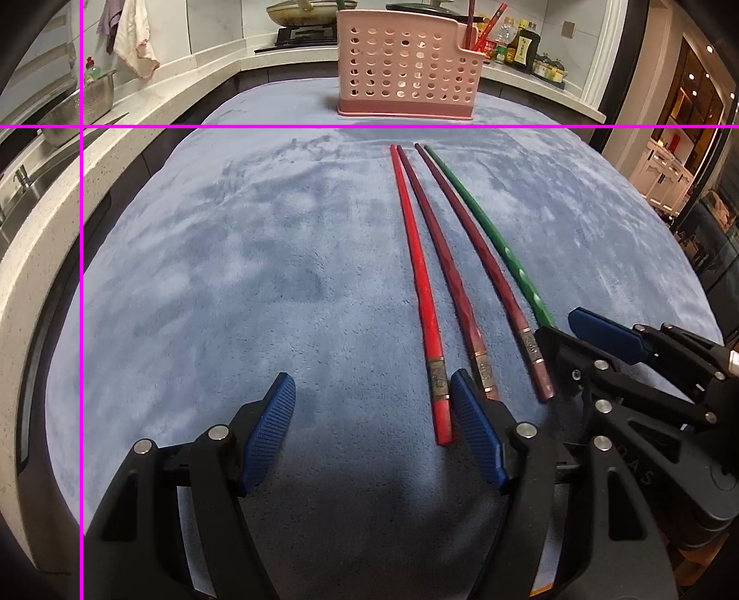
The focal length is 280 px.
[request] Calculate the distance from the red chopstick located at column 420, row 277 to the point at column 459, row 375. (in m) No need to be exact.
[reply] ~0.06 m
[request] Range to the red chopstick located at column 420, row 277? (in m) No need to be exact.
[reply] ~0.15 m
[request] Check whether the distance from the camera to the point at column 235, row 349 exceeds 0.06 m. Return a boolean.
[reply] True
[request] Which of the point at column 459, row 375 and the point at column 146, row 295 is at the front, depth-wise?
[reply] The point at column 459, row 375
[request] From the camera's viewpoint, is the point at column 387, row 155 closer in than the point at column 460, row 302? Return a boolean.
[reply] False
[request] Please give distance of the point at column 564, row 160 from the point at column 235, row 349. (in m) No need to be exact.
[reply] ~0.41 m
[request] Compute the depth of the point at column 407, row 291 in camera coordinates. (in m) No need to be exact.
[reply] ~0.15 m
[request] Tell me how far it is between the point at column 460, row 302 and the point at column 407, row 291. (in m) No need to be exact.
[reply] ~0.03 m
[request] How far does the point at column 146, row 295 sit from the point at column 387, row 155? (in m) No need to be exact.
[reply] ~0.22 m
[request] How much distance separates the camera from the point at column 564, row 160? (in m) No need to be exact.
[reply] ~0.27 m
